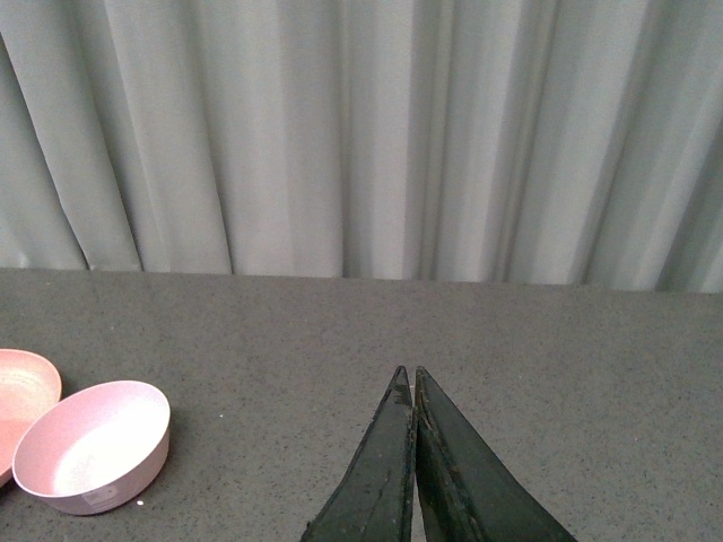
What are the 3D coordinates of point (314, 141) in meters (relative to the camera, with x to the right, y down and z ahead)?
(-0.063, -0.179, 0.598)

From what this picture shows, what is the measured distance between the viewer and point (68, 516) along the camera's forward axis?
37.2 centimetres

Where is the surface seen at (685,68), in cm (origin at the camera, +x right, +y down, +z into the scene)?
(40.1, -25.9, 55.3)

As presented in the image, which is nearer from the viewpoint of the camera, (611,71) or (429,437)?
(429,437)

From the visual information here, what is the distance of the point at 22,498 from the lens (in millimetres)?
386

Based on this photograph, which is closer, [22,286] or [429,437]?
[429,437]

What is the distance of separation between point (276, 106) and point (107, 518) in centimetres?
47.2

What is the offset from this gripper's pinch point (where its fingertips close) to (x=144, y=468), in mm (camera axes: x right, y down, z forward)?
(-186, 135, 265)

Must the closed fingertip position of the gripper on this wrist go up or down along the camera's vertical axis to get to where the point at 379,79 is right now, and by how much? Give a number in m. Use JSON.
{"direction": "up", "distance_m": 0.271}

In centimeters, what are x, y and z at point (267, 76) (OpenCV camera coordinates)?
(-11.7, -24.6, 54.9)

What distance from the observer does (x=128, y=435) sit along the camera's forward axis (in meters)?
0.431

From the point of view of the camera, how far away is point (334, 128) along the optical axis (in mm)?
602

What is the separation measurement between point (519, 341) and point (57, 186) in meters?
0.663

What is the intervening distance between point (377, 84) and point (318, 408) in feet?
1.310

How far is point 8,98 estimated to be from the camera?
1.890 ft

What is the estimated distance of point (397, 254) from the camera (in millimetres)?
694

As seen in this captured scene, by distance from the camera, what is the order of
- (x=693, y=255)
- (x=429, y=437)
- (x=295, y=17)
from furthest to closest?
(x=693, y=255) → (x=295, y=17) → (x=429, y=437)

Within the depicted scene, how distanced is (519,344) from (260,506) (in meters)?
0.359

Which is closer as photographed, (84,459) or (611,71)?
(84,459)

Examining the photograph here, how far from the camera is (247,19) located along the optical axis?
52.0cm

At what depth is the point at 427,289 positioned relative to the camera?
68.3 centimetres

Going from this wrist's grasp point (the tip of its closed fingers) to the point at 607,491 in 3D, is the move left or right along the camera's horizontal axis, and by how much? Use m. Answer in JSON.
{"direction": "right", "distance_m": 0.208}

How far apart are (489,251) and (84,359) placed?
1.873ft

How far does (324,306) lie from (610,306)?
41.2 cm

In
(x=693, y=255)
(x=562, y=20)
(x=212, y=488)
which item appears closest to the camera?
(x=212, y=488)

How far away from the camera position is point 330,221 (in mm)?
671

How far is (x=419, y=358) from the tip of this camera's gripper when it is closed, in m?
0.455
